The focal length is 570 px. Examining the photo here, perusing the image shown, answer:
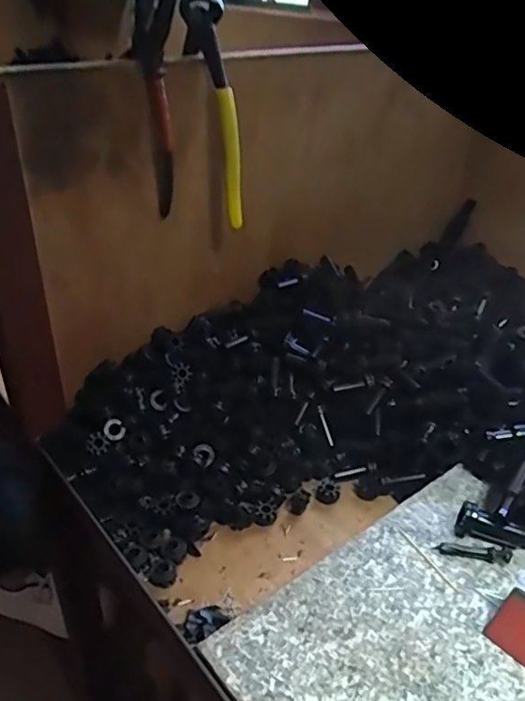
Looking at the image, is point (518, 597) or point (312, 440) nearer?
point (518, 597)

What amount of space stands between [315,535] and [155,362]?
206mm

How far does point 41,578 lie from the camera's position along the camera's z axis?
0.975 metres

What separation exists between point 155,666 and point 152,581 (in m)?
0.628

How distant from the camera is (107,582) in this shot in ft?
3.237

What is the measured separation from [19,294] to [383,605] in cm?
34.9

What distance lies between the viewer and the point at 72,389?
1.657 feet

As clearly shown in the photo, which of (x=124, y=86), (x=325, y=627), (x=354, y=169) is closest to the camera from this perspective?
(x=325, y=627)

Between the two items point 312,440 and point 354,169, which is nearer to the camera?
point 312,440

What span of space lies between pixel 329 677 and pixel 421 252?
59.8 cm

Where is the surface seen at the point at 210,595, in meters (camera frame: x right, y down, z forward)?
(-0.037, 0.175, 0.391)

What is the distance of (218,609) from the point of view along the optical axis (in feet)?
1.243

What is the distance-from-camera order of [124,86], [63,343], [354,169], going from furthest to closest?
[354,169]
[63,343]
[124,86]

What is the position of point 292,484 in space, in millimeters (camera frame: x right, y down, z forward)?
(25, 115, 479)

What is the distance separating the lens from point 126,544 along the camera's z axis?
41.1 centimetres

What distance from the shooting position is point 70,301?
468 millimetres

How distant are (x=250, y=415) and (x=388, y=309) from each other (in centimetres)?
20.0

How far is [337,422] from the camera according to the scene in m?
0.514

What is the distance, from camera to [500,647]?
0.350 metres

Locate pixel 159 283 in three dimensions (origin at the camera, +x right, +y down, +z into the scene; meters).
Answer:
(-0.094, -0.060, 0.521)

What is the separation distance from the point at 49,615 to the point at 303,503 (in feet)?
2.493

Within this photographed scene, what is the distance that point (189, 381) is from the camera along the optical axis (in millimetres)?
507

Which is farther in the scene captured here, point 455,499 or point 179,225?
point 179,225
